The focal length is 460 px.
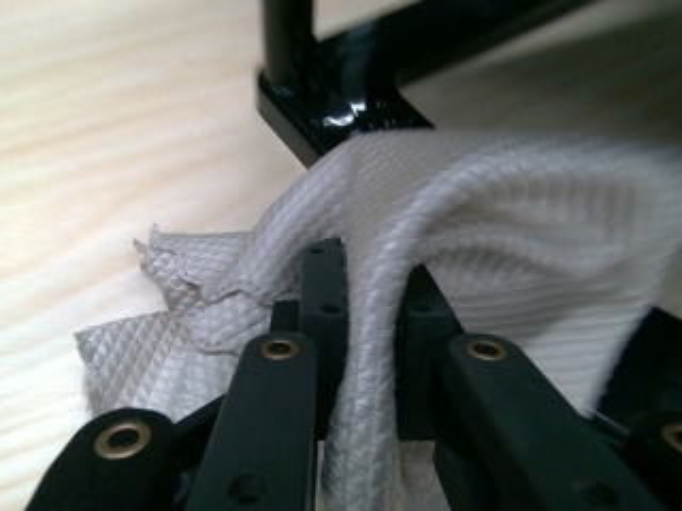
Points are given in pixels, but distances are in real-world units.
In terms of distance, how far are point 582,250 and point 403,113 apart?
0.273 ft

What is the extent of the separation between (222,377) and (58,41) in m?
0.164

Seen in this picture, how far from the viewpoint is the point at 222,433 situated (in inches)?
2.10

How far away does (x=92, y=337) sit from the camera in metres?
0.116

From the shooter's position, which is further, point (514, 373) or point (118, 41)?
point (118, 41)

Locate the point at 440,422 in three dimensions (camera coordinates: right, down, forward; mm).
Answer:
(15, 26, 73)

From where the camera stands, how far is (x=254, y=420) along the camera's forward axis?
0.055 m

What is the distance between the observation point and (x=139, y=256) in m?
0.135

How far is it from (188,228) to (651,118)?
0.570ft

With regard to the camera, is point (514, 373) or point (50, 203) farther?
point (50, 203)

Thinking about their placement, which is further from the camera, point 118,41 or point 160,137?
point 118,41

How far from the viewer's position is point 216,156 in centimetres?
15.5

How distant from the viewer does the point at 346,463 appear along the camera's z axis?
7.1cm

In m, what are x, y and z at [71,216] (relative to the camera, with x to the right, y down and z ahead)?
(-0.084, -0.012, 0.139)

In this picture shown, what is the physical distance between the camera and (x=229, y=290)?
0.323 ft

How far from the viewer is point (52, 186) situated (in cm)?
14.4

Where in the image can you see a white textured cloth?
(459,213)

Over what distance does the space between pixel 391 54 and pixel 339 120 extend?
0.038 meters
